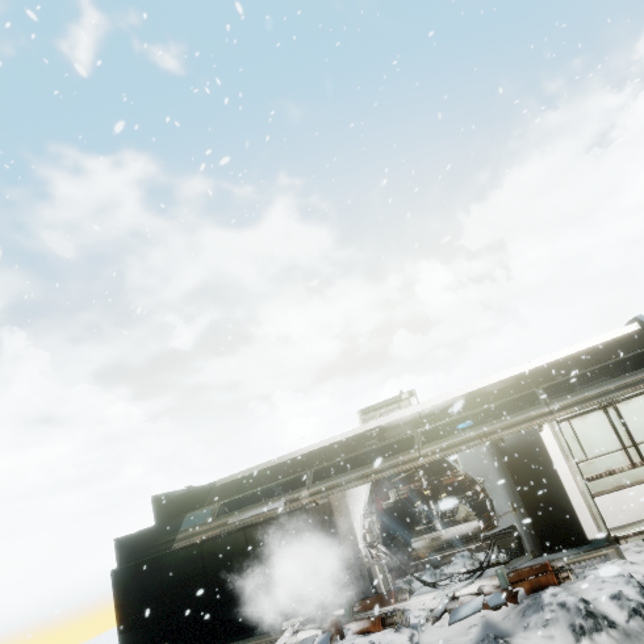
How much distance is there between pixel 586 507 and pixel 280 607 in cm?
839

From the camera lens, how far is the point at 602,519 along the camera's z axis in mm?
8949

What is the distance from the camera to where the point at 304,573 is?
11.4 meters

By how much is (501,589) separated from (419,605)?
2.18 metres

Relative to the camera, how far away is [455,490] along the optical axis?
17.9 metres

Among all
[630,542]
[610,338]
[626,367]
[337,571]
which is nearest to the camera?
[630,542]

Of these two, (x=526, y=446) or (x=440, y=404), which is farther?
(x=440, y=404)

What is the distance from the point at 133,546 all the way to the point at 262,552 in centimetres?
558

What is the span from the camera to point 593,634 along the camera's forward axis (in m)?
5.88

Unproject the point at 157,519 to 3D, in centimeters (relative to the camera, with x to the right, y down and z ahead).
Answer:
(-611, 753, 1636)

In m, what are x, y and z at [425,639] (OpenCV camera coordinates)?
(2.10, 6.40, 8.15)

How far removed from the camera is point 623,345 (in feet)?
37.5

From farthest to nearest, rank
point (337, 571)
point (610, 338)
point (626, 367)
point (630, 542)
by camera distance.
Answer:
point (626, 367) → point (610, 338) → point (337, 571) → point (630, 542)

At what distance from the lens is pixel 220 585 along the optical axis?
12408 mm

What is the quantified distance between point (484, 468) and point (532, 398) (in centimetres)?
824

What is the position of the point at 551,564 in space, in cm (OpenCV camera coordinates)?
(490, 519, 842)

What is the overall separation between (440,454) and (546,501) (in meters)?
2.69

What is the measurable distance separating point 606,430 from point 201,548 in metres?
11.7

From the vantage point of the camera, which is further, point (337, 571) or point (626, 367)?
point (626, 367)

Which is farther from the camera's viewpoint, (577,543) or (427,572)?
(427,572)

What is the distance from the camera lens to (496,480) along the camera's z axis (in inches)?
383

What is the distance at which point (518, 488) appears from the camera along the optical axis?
32.2 feet

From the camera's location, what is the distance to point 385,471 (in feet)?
37.7
